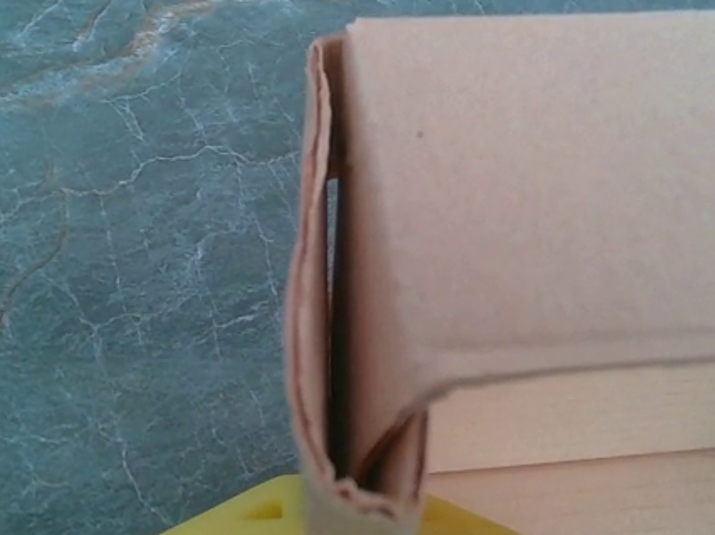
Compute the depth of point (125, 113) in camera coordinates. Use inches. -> 6.5 inches
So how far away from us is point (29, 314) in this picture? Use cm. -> 14.0 centimetres
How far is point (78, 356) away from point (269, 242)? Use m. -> 0.053 metres
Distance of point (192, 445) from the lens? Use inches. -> 5.6 inches
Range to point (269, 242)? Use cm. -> 16.6 centimetres
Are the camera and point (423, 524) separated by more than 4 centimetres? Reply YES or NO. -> YES
